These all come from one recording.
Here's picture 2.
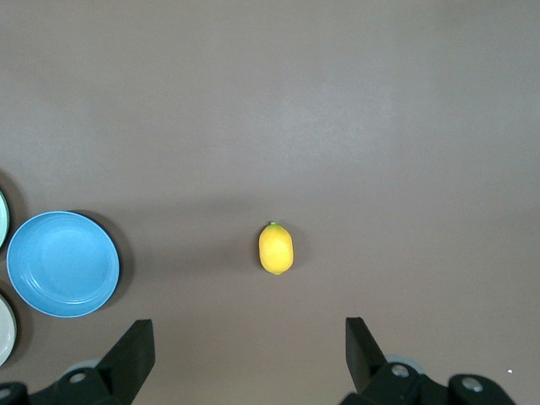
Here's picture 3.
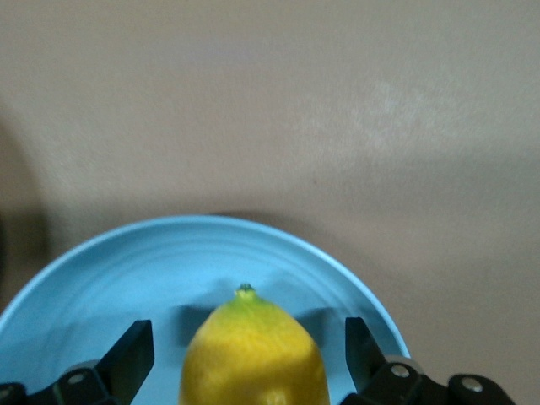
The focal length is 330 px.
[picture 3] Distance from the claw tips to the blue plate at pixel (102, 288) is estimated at 2.9 inches.
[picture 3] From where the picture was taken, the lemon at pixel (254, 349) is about 4.6 inches away.
